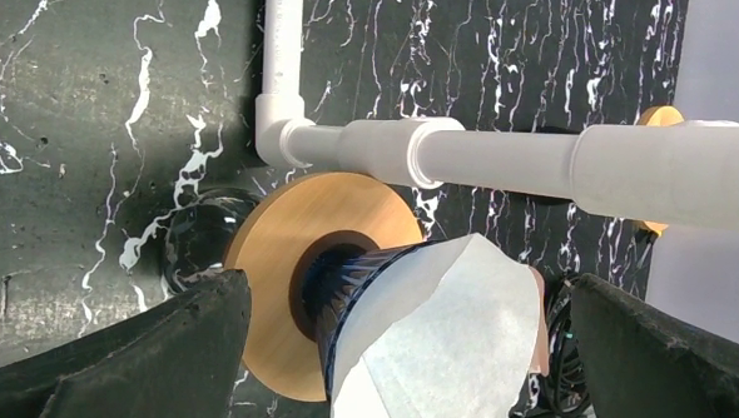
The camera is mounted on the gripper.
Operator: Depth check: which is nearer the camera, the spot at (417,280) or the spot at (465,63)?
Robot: spot at (417,280)
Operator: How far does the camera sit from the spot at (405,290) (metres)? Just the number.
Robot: 0.20
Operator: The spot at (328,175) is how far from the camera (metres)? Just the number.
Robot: 0.27
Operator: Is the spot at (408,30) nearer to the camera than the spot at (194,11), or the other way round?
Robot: spot at (194,11)
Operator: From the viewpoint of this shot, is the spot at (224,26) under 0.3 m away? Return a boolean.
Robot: False
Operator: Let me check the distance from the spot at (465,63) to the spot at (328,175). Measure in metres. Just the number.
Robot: 0.30
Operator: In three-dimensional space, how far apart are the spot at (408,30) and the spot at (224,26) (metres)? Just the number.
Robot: 0.17
